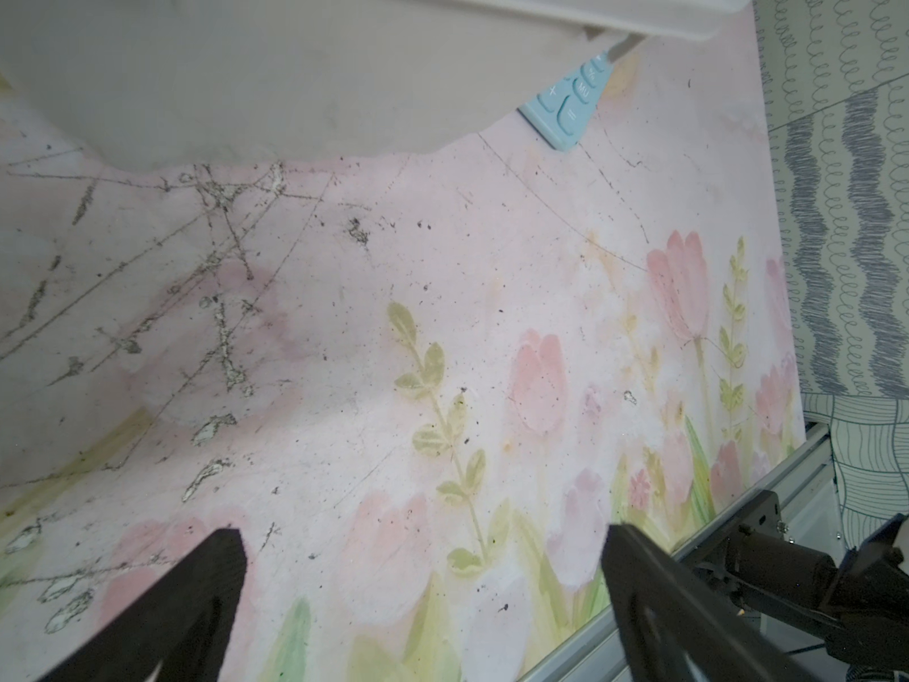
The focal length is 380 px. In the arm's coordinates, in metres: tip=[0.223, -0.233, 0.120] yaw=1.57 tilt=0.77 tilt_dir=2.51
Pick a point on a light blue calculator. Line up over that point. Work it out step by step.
Light blue calculator: pixel (558, 112)
Going straight down, the gripper lands at: (317, 468)
Offset right in the picture ≈ 0.158 m
Offset up in the picture ≈ 0.217 m
Picture right, in the arm's axes = (cos(yaw), sin(yaw)) = (cos(1.57), sin(1.57)) = (0.001, 1.000)
Picture up, in the arm's axes = (-sin(yaw), cos(yaw)) = (-1.000, 0.001)
Move = offset right × picture right + offset up × picture up = 0.158 × (0.001, 1.000) + 0.217 × (-1.000, 0.001) = (-0.217, 0.158) m
Target = tip + move = (0.223, -0.233) + (-0.217, 0.158) = (0.006, -0.075) m
Distance to move = √((-0.217)² + 0.158²) = 0.268 m
Lined up already (within 0.02 m)? 0.268 ≥ 0.02, so no
